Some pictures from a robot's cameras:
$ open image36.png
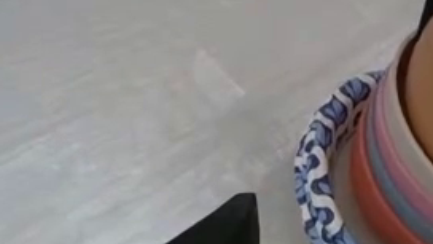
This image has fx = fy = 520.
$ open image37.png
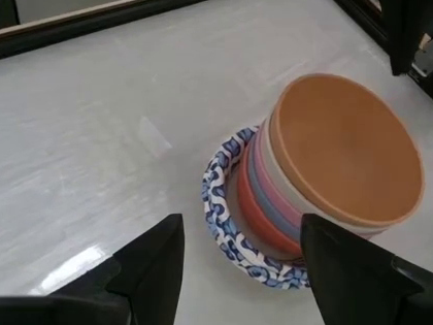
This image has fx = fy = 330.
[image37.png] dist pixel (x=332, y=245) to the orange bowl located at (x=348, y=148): 0.280 m
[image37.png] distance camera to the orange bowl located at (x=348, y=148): 0.340 m
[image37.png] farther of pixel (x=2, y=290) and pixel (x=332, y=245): pixel (x=2, y=290)
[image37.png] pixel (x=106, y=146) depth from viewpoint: 0.388 m
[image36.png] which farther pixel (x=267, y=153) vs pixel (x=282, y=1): pixel (x=282, y=1)
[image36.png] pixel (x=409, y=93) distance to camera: 0.259 m
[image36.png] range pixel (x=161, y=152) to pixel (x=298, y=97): 0.125 m
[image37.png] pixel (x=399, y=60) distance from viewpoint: 0.279 m
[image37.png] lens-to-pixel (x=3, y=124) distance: 0.360 m
